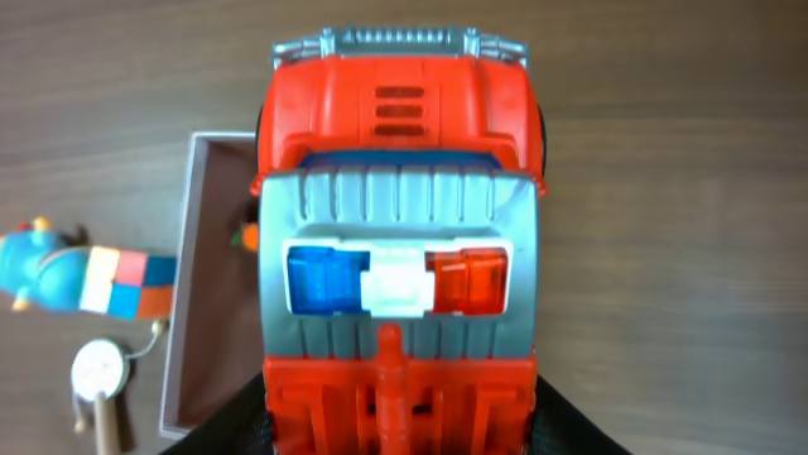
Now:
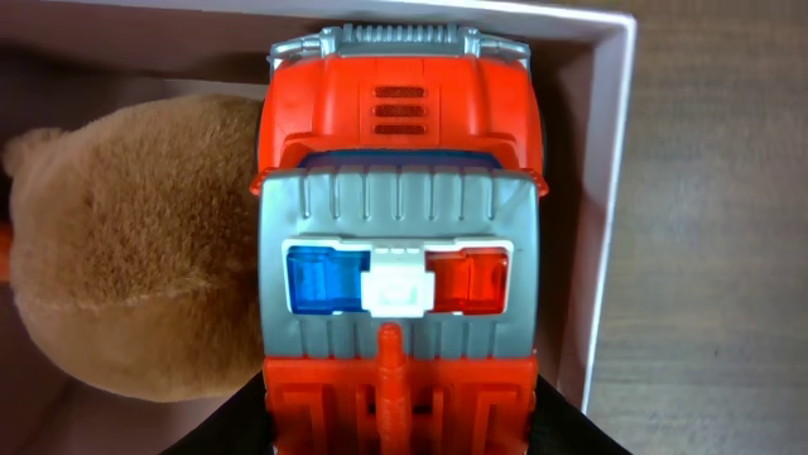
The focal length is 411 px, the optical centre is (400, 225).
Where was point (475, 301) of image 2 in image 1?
moved
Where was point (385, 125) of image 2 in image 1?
moved
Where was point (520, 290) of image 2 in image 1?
moved
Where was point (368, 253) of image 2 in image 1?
moved
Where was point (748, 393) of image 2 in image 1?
[643, 348]
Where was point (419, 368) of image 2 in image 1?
moved
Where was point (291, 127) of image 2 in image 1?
moved
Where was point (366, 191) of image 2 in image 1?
moved
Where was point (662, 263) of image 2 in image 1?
[575, 263]
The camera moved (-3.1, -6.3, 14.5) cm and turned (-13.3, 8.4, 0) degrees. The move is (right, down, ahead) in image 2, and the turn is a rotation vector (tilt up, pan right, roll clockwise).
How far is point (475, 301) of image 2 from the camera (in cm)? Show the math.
Same point in image 1: it moved, so can't triangulate
Estimated depth ≈ 6.3 cm
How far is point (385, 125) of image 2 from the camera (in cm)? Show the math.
Same point in image 1: it moved, so can't triangulate
Estimated depth ≈ 7.0 cm
